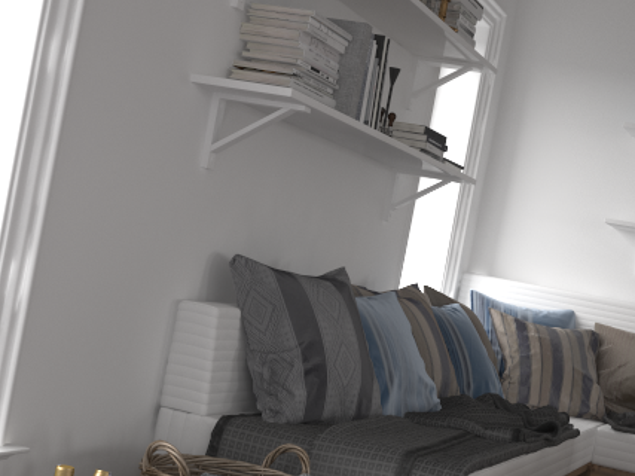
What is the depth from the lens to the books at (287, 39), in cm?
350.0
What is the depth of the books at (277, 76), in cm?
349.5
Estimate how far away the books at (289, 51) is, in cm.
350.4
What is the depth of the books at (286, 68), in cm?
349.1
